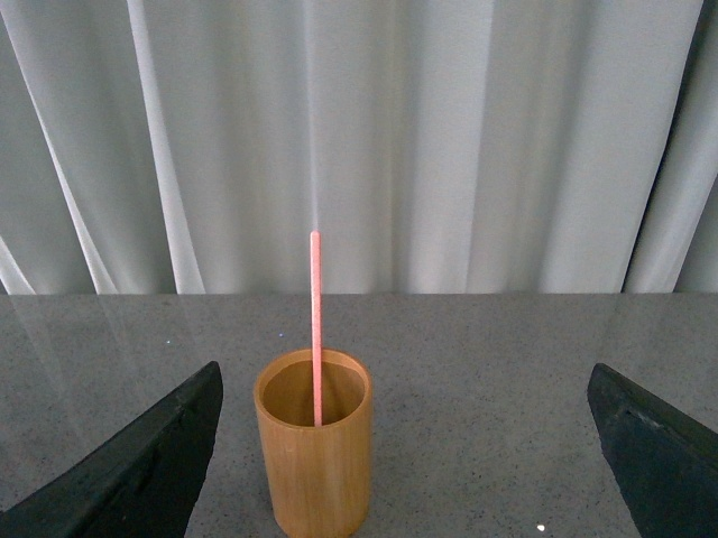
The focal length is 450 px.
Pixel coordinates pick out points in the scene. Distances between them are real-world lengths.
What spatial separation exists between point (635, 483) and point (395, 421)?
0.377 m

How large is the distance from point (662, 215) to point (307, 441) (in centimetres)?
57.3

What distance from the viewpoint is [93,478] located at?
0.065 m

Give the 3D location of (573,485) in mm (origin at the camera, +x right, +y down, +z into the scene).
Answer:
(185, 183, 382)

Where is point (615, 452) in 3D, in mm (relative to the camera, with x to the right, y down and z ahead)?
(52, 36, 90)

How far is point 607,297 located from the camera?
2.111ft

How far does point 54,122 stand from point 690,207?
0.793 meters

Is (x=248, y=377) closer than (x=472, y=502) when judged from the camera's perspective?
No

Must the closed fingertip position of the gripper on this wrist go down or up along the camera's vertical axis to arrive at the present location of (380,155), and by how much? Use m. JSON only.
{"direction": "up", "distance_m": 0.174}

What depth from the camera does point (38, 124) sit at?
556 mm

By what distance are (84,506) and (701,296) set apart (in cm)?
78.6

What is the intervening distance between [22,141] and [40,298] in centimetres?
22.9

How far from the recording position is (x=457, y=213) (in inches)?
23.18

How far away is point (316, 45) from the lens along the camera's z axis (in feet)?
1.577

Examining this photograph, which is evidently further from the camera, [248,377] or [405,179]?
[405,179]

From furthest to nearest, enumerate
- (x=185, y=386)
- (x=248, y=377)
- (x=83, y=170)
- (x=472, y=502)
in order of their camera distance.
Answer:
(x=83, y=170) → (x=248, y=377) → (x=472, y=502) → (x=185, y=386)

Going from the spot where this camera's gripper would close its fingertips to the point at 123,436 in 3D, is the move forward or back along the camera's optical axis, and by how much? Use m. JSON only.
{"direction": "back", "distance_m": 0.027}

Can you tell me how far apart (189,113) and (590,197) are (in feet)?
1.697

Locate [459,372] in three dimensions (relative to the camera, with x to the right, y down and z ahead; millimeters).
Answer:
(115, 112, 510)

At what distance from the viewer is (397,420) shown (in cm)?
44.8

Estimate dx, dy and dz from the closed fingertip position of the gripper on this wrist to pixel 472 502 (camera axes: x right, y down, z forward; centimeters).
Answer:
(8.7, 16.8, 27.0)

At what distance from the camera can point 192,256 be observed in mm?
624

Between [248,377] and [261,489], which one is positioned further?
[248,377]

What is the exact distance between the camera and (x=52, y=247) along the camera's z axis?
64.2cm

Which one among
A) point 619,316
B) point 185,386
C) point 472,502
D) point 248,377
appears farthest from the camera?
point 619,316

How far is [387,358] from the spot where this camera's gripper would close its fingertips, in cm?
44.1

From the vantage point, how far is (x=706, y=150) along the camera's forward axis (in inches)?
21.09
